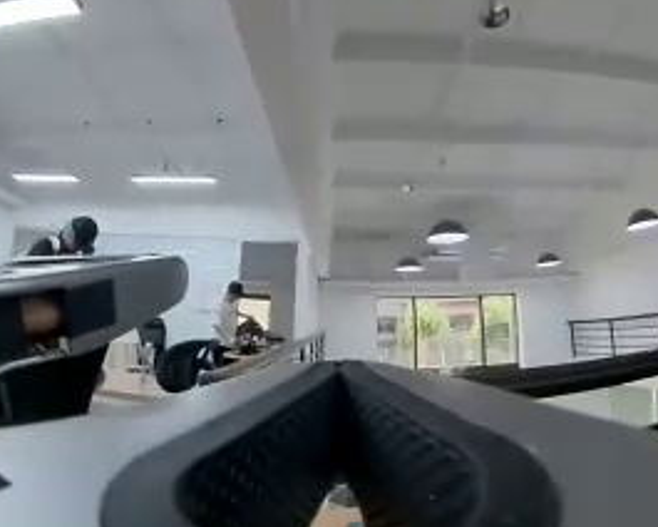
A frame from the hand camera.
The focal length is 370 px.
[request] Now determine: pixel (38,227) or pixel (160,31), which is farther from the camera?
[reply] Pixel (38,227) is farther.
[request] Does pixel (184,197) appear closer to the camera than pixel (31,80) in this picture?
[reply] nope
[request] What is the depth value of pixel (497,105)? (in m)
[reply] 4.18 m from the camera.
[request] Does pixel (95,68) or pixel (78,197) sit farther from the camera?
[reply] It would be pixel (78,197).
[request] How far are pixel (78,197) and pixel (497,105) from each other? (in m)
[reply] Looks like 6.95 m.
